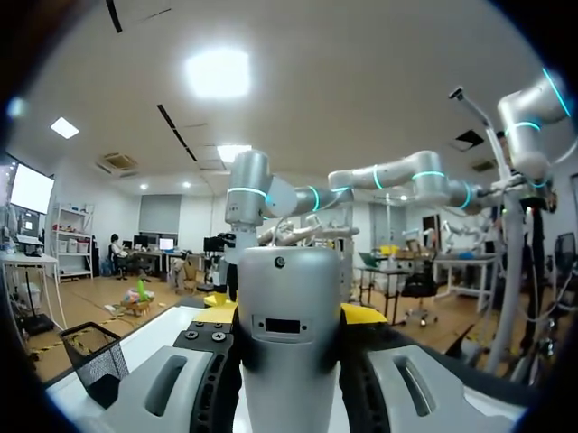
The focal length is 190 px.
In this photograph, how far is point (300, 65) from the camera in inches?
54.26

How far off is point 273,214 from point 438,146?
3500 mm

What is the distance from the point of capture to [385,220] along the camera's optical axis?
4.837 meters

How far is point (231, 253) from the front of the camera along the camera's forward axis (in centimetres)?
40.6

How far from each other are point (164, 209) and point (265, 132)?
12.612ft

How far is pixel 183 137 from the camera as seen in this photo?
7.936ft

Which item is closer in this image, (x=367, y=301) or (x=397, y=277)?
(x=397, y=277)

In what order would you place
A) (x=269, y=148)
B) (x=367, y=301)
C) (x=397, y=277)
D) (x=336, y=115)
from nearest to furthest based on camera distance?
(x=397, y=277) < (x=336, y=115) < (x=367, y=301) < (x=269, y=148)

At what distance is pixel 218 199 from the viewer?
4.744m

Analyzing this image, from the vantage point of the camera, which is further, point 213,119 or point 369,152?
point 369,152

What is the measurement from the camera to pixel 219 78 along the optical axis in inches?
54.61

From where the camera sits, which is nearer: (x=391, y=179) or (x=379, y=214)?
(x=391, y=179)

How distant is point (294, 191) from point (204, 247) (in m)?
4.374

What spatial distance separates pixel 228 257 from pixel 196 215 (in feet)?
15.935

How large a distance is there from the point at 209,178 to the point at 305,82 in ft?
10.689

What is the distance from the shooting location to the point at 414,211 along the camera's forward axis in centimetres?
495.0

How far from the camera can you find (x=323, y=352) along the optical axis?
7.0 centimetres

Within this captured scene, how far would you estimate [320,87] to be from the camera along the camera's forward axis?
1.691 m

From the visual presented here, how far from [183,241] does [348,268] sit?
165.60 inches

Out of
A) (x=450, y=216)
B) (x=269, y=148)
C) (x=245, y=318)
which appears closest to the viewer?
(x=245, y=318)

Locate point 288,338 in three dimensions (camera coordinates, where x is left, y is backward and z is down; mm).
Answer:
(2, -69, 48)

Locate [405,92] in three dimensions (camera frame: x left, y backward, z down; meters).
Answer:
(-1.280, -1.514, -1.491)

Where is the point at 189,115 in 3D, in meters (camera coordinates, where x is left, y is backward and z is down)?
(1.375, -1.958, -1.417)
